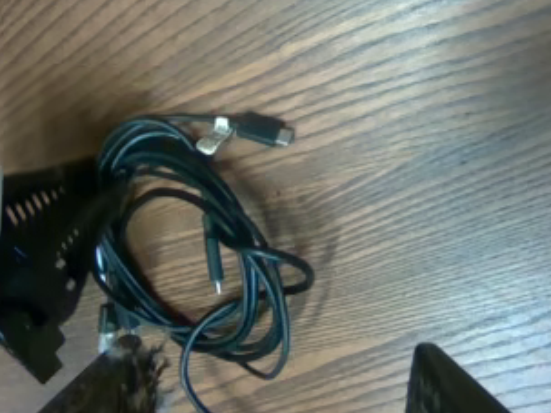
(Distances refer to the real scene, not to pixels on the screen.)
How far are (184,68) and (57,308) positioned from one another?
136 millimetres

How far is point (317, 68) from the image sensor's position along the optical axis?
0.903 ft

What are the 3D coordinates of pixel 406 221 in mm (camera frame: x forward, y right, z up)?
(292, 65, -7)

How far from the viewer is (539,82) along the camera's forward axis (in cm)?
24.3

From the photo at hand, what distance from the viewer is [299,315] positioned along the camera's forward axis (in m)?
0.341

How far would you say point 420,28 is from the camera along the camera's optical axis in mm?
250

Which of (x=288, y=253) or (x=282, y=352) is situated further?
(x=282, y=352)

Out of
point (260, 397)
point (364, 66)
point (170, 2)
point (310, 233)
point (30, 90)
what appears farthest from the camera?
point (260, 397)

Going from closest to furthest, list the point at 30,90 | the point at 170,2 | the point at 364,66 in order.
the point at 364,66 < the point at 170,2 < the point at 30,90

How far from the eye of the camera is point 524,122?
25.2 centimetres

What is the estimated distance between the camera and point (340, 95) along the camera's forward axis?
27.7 centimetres

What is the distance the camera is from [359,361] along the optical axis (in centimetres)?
33.9

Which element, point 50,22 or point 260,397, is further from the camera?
point 260,397

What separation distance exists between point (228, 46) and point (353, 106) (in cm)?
6.9

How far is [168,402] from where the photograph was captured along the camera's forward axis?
1.357 ft

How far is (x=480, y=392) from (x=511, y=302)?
0.763 ft

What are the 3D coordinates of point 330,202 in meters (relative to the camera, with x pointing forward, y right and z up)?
(0.303, 0.028, 0.002)

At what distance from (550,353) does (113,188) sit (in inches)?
9.51

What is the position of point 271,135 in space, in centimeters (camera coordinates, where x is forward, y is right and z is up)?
(29.8, -0.2, 3.6)

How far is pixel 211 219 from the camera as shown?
32.1 centimetres

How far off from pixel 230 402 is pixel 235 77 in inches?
8.46

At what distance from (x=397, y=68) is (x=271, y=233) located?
11.5 cm

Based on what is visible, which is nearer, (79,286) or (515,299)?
(515,299)
